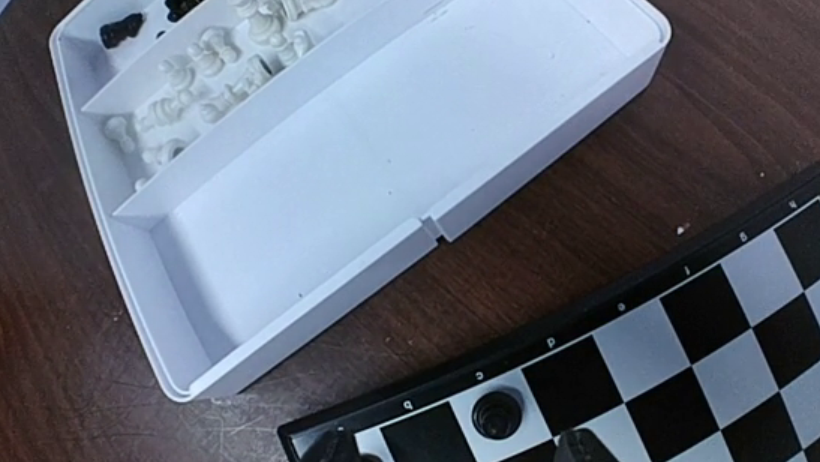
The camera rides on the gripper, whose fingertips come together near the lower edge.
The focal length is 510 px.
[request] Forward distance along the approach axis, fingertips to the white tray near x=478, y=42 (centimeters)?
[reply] Counting only the direction the gripper points, the white tray near x=478, y=42 is ahead of the jaw tips by 20.1 centimeters.
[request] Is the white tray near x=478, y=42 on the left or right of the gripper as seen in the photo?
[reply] With respect to the fingers, the white tray near x=478, y=42 is located on the right.
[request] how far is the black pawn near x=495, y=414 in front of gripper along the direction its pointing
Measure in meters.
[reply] The axial distance from the jaws to the black pawn near x=495, y=414 is 0.071 meters.
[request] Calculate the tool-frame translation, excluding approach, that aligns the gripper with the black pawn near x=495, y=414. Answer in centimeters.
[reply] To line the gripper up with the black pawn near x=495, y=414 in its own frame, it should move 1.6 centimeters right and 6.9 centimeters down.
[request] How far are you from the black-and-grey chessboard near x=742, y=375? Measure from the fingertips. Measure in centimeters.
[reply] From the fingertips, the distance to the black-and-grey chessboard near x=742, y=375 comes to 15.0 centimeters.
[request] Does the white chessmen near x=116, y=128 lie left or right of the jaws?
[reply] The white chessmen near x=116, y=128 is positioned to the gripper's left.
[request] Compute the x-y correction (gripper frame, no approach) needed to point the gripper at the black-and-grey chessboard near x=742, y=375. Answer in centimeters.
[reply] The alignment correction needed for the black-and-grey chessboard near x=742, y=375 in the gripper frame is 12.0 centimeters right and 5.7 centimeters down.
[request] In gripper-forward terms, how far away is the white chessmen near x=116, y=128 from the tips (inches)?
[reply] The gripper's remaining advance to be level with the white chessmen near x=116, y=128 is 7.4 inches.
